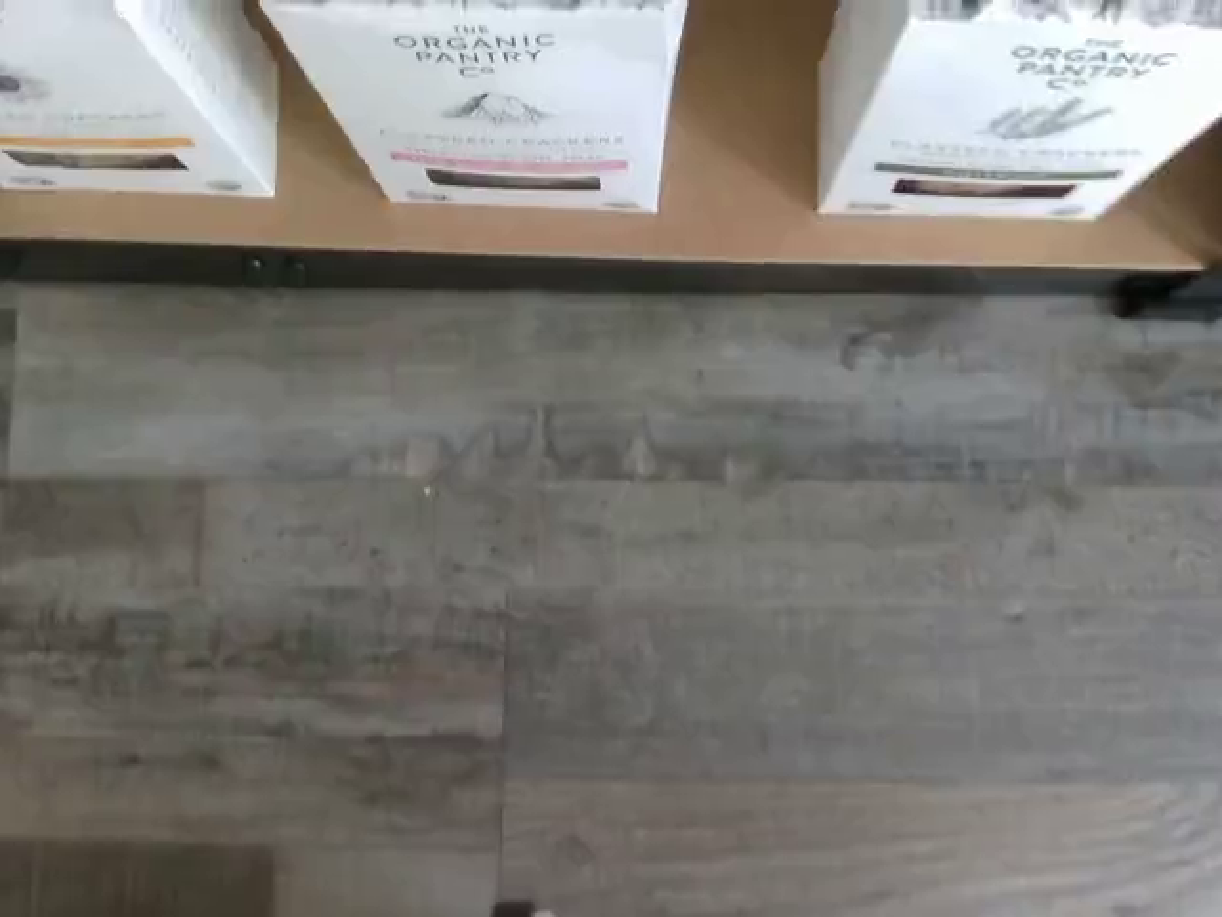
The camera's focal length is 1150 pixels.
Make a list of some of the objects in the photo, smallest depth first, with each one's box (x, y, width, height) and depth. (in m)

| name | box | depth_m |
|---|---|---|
| white cracker box | [819, 0, 403, 218] | 0.392 |
| white cracker box | [263, 0, 424, 212] | 0.396 |
| white cracker box | [0, 0, 279, 197] | 0.416 |
| wooden shelf | [0, 0, 1222, 271] | 0.519 |

